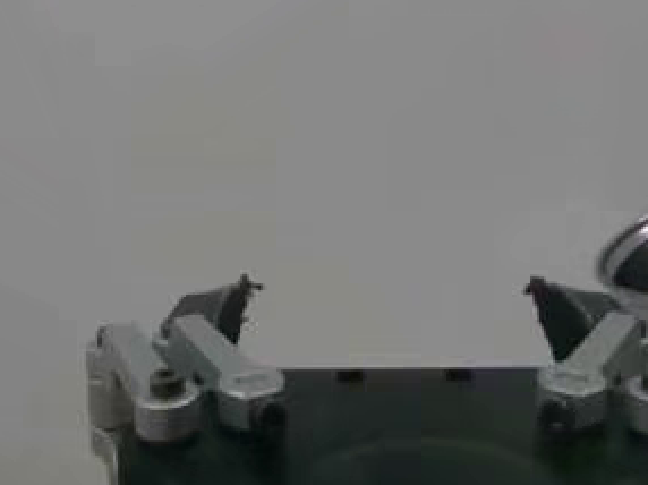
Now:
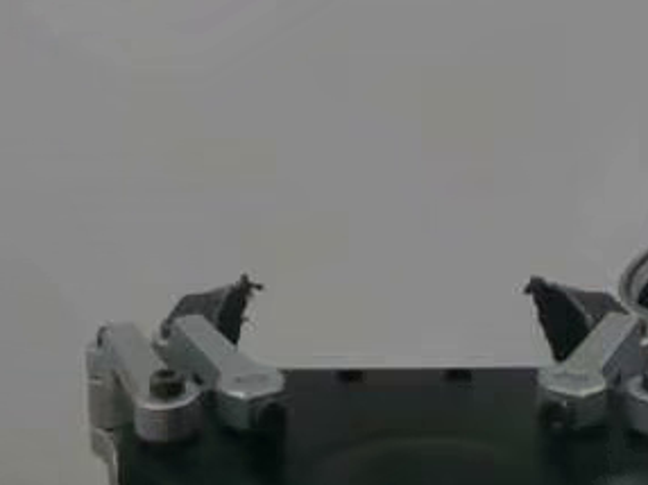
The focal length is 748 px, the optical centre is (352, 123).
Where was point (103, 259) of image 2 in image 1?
[90, 241]
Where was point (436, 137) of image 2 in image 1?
[420, 120]
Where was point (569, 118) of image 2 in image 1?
[551, 102]
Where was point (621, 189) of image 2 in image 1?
[602, 171]
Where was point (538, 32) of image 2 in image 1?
[521, 17]
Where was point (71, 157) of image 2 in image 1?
[58, 140]
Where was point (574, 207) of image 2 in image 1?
[555, 189]
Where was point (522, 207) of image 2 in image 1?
[504, 189]
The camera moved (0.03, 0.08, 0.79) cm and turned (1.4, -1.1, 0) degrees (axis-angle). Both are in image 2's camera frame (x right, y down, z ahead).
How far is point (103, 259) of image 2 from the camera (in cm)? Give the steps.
In image 1: (90, 241)
Lens distortion: small
With the camera's turn undone = (90, 241) rotated by (-1.4, 1.1, 0) degrees = (105, 259)
Shift in x = 105 - 103 = 2 px, too small to triangulate
Depth by eye ≈ 64.4 cm
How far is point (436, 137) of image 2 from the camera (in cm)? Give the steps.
In image 1: (420, 120)
Lens distortion: small
With the camera's turn undone = (420, 120) rotated by (-1.4, 1.1, 0) degrees = (435, 138)
Shift in x = 435 - 436 = -1 px, too small to triangulate
Depth by eye ≈ 64.9 cm
